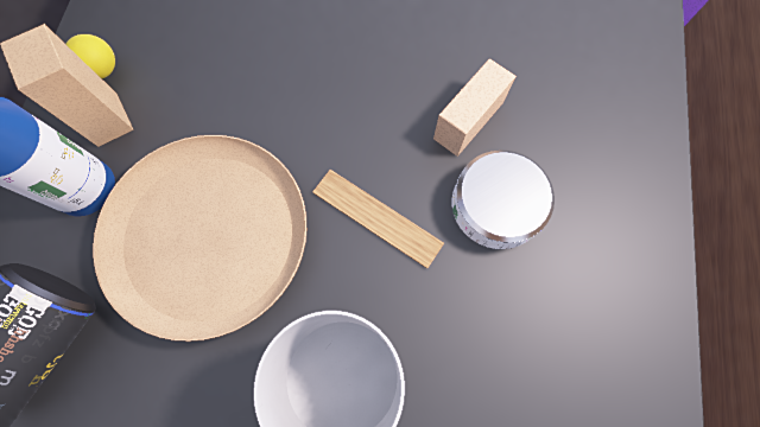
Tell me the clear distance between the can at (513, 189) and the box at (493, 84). 18 millimetres
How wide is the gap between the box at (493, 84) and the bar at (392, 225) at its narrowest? 81 millimetres
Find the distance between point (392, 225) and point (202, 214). 175 millimetres
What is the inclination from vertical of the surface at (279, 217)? 90°
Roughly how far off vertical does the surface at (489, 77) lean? 90°
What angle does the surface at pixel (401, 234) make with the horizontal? 0°
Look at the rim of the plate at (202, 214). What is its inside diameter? 182 millimetres
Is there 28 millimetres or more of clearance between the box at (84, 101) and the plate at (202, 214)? Yes
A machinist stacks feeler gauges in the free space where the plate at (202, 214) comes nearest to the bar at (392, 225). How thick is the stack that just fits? 17 millimetres
